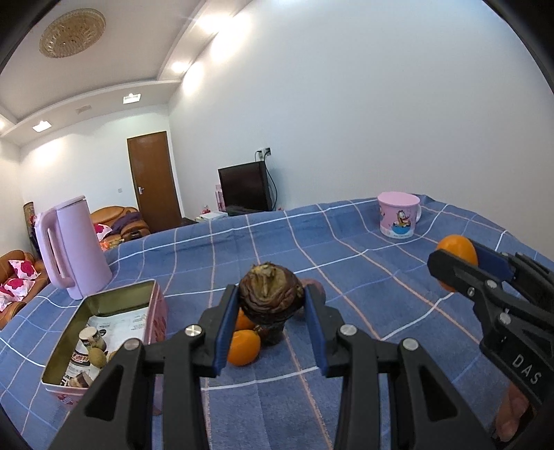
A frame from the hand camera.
Keeping the pink cartoon mug visible while masking the wrinkled brown fruit at [272, 293], from which side of the image should a card slide in: left or right? Answer: left
Suppose a light puff of air blows the pink cartoon mug slightly toward the camera's right. Do the pink cartoon mug and the wrinkled brown fruit at [272, 293] end up further apart or closer together? Answer: further apart
Suppose you skip the wrinkled brown fruit at [272, 293] except when it is farther from the camera than the pink cartoon mug. Do you skip the wrinkled brown fruit at [272, 293]? Answer: yes
If the gripper always grabs whichever remaining object is closest to the camera, would it grab the pink cartoon mug later than the wrinkled brown fruit at [272, 293]? Answer: yes
